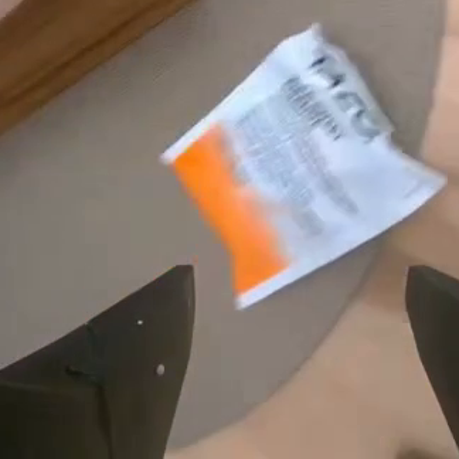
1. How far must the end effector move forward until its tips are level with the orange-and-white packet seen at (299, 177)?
45 mm
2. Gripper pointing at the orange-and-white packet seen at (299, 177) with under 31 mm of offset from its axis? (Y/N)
Y
